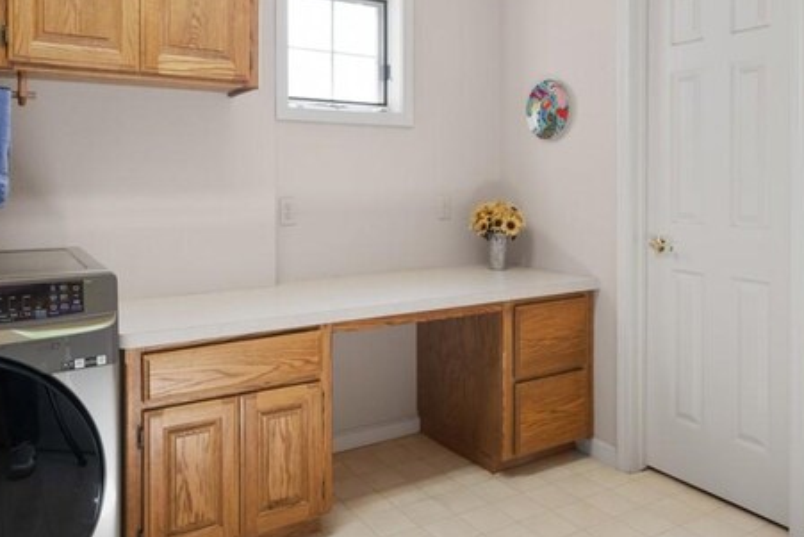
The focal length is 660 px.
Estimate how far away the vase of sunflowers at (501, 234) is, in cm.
310.2
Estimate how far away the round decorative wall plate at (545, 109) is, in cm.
309.2
